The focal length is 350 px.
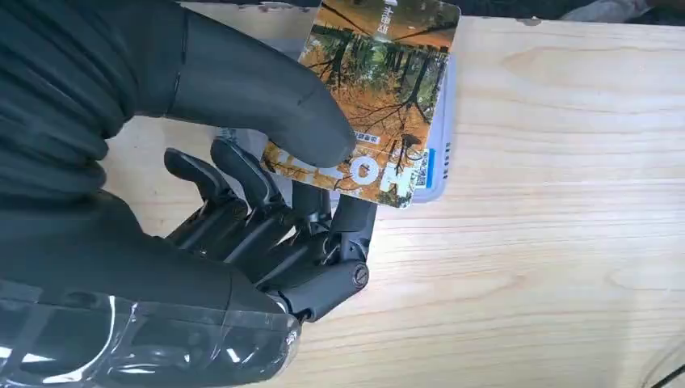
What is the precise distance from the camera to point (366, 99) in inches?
5.03

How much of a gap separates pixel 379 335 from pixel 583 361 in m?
0.204

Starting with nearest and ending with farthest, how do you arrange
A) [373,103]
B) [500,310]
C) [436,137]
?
1. [373,103]
2. [436,137]
3. [500,310]

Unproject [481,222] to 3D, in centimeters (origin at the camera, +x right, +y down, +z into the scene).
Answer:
(9.6, 1.8, 24.3)

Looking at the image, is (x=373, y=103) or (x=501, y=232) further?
(x=501, y=232)

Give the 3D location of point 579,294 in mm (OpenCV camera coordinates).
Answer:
(193, 80, 283)

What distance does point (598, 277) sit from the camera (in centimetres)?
28.0

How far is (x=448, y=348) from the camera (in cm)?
27.7

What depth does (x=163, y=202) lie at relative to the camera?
0.210 metres

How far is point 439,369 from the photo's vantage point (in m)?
0.282

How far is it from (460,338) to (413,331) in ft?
0.141

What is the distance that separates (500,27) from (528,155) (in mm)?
84

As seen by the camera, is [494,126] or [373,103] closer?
[373,103]

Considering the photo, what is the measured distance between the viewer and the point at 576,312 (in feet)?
0.950

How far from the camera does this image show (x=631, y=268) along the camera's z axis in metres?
0.283

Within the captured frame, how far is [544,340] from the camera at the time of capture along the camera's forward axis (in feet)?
0.965

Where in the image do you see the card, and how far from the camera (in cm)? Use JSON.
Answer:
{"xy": [376, 97], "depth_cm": 12.7}

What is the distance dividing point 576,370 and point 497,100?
10.56 inches

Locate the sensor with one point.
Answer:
[439,122]
